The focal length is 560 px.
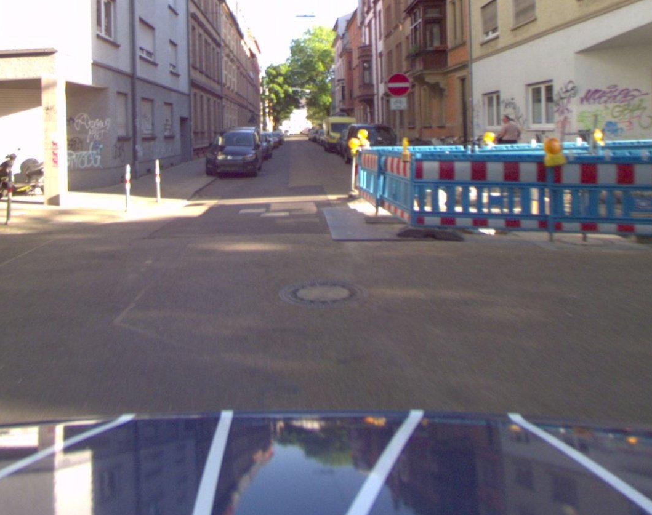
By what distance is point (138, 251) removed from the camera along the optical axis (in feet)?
25.4

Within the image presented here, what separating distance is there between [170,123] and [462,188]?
17.5 m

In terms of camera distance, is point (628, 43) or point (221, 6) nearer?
point (628, 43)

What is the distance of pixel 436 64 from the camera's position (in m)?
25.2

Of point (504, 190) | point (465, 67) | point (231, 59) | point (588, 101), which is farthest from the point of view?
point (231, 59)

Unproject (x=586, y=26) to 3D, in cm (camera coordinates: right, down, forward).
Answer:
(607, -554, 1376)

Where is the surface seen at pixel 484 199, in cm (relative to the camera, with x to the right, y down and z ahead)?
(193, -78, 763)

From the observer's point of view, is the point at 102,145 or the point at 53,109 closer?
the point at 53,109

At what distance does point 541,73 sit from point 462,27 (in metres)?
8.09

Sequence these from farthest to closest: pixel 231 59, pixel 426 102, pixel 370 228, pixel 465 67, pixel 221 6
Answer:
pixel 231 59, pixel 221 6, pixel 426 102, pixel 465 67, pixel 370 228

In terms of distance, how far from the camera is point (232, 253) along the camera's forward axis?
844 cm

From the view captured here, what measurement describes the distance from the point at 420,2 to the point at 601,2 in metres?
13.5

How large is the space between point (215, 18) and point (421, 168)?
28.5 metres

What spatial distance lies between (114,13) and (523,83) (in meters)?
12.6

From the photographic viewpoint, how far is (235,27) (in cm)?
4613

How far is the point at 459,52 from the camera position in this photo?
24.3 meters

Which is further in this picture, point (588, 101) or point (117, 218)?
point (588, 101)

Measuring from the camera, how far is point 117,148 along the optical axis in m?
15.2

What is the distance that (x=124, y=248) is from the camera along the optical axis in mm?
7992

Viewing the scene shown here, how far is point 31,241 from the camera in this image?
29.1 ft

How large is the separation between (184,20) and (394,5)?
18.1 meters

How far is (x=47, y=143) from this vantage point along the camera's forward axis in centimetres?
1336

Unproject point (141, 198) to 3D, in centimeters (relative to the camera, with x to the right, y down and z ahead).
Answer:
(-474, -141, 1367)
